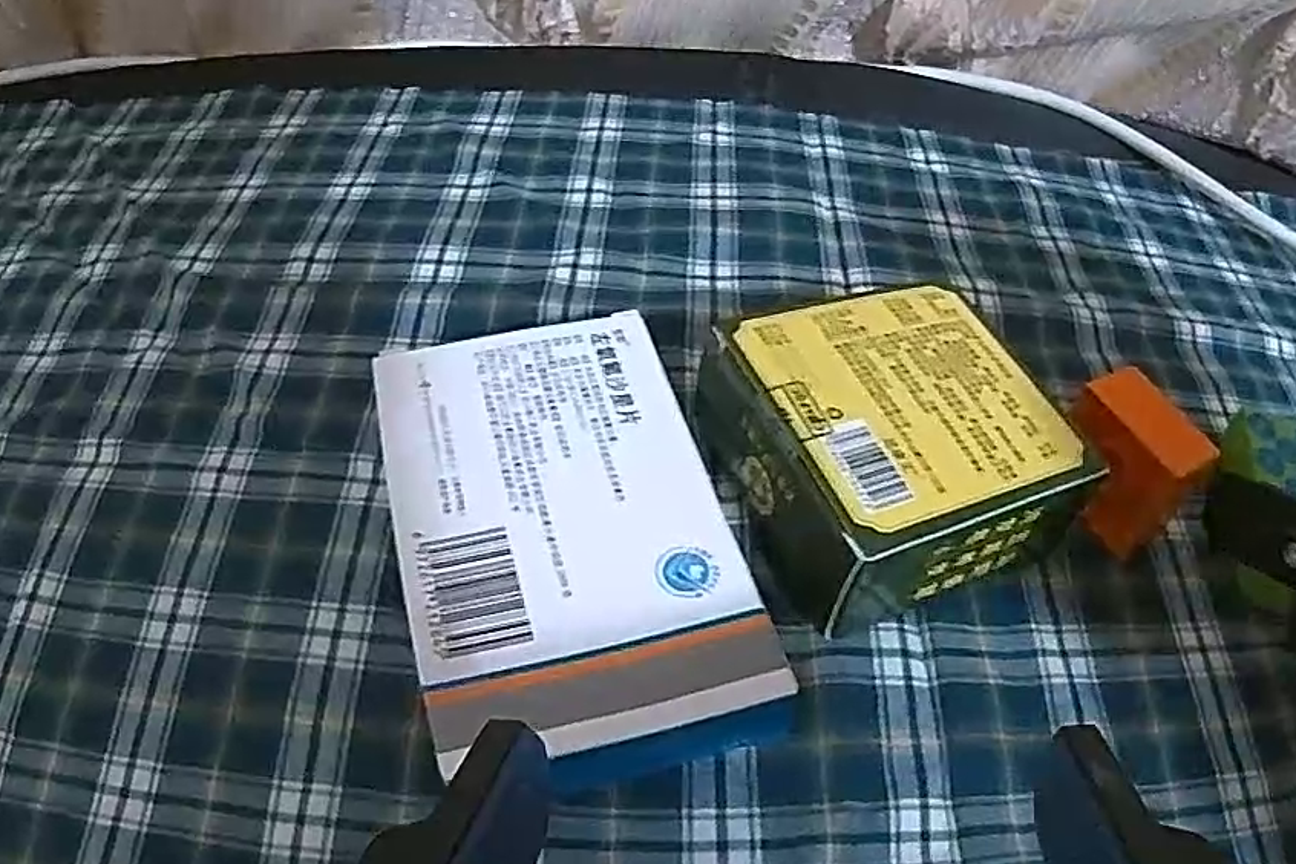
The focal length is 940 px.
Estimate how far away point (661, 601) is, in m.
0.168
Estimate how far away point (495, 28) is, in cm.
33.2
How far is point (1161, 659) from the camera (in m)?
0.203
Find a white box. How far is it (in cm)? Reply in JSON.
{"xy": [570, 541], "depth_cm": 17.3}
